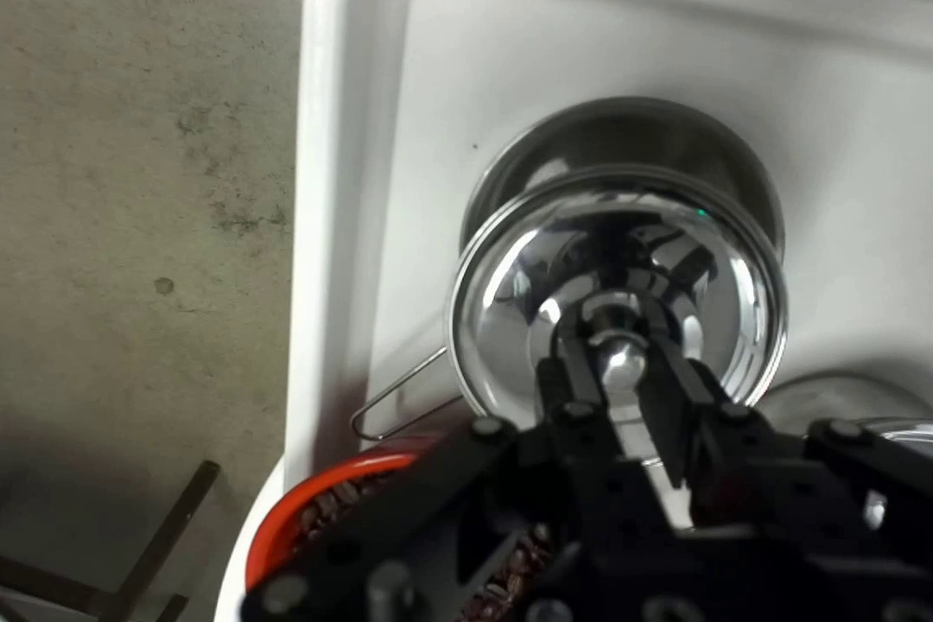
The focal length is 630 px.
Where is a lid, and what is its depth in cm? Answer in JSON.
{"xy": [615, 227], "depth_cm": 17.1}
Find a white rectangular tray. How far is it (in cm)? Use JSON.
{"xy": [880, 93], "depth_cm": 18.9}
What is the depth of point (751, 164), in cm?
19.6
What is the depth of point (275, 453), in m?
1.266
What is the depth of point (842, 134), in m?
0.195
